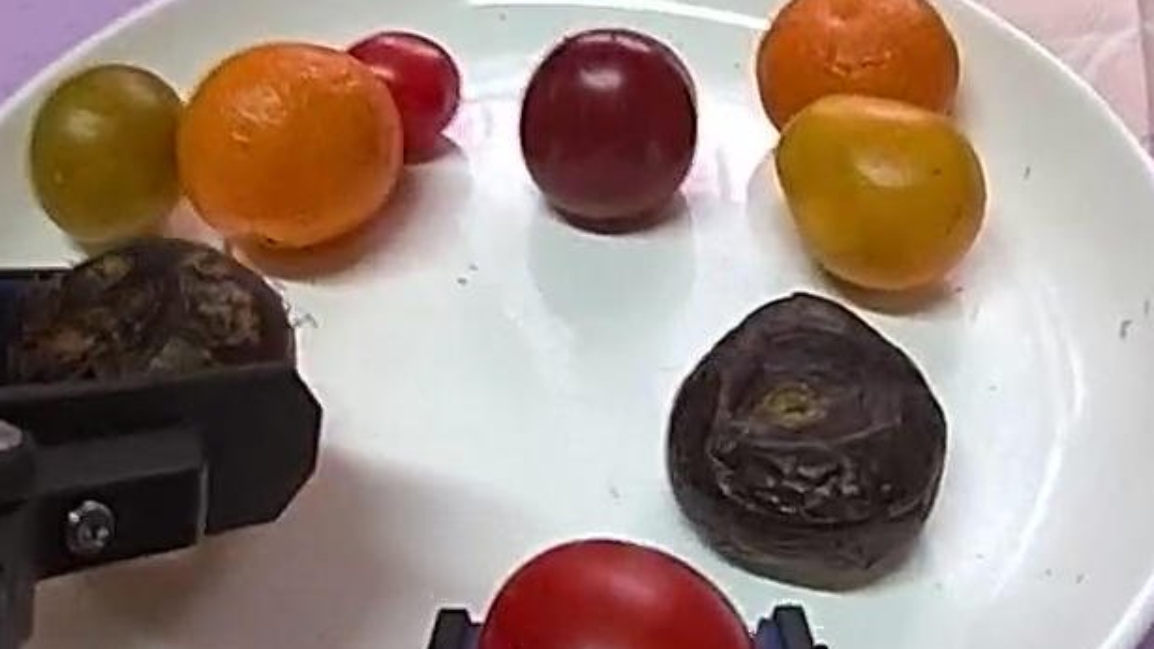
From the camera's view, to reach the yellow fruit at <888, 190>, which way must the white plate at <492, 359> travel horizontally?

right

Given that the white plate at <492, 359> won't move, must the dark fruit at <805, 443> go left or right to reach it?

left

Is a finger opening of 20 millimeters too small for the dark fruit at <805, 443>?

yes

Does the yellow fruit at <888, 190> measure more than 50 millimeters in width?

no

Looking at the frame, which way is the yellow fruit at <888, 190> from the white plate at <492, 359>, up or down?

up

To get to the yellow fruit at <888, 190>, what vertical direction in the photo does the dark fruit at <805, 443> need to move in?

up

